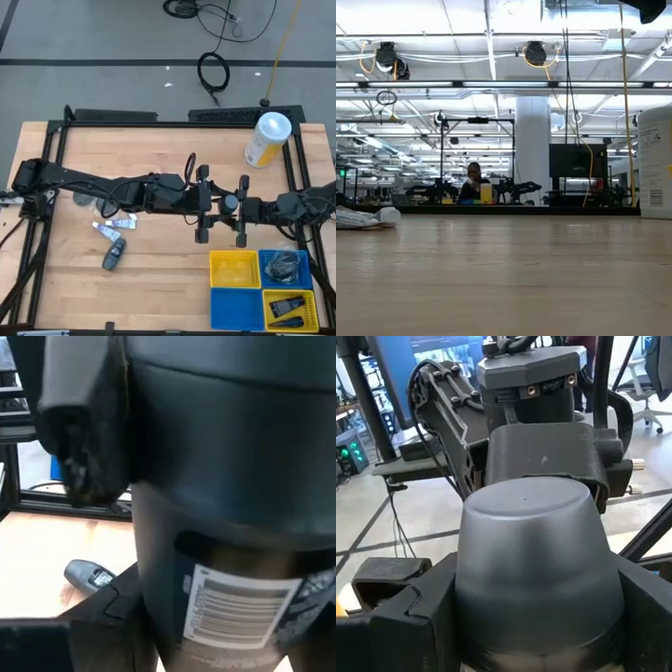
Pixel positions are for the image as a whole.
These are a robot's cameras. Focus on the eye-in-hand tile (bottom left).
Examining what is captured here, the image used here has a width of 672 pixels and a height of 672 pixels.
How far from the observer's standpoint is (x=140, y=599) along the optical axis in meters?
0.068

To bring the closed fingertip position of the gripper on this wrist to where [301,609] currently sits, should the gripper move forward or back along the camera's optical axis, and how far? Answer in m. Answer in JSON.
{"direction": "back", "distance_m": 0.049}

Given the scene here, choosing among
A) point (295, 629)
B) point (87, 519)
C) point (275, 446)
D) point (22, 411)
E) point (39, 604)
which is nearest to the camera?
point (275, 446)

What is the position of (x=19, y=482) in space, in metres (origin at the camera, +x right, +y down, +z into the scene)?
(-0.309, -0.046, 0.650)

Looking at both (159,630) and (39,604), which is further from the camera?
(39,604)

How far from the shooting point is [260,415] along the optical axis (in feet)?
0.131

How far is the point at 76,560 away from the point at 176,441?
46.2cm

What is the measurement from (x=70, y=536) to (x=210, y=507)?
1.956 feet

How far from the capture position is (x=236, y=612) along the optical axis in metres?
0.059

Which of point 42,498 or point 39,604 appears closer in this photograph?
point 39,604

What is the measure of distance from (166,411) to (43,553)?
0.555m

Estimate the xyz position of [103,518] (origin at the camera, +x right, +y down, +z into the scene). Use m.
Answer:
(-0.141, 0.032, 0.683)

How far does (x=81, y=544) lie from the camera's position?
1.932 feet

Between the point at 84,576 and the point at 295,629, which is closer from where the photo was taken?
the point at 295,629

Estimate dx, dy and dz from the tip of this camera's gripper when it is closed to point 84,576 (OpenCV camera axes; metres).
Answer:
(-0.138, 0.086, 0.341)

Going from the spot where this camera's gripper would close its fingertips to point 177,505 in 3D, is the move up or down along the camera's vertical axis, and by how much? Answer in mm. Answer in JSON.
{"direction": "up", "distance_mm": 19}

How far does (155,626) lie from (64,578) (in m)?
0.458

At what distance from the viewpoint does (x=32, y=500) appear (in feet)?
2.256

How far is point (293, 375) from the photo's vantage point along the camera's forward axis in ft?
0.120

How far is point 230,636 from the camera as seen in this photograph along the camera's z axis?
0.064 metres

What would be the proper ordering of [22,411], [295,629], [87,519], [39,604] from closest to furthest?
1. [295,629]
2. [22,411]
3. [39,604]
4. [87,519]

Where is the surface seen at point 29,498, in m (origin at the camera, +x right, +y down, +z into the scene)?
(-0.308, -0.011, 0.694)

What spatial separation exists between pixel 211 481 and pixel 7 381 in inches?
3.50

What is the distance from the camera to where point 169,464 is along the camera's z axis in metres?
0.050

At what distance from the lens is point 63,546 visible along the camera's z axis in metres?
0.575

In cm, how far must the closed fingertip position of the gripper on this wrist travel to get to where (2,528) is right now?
59.6

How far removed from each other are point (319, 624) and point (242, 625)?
0.065 feet
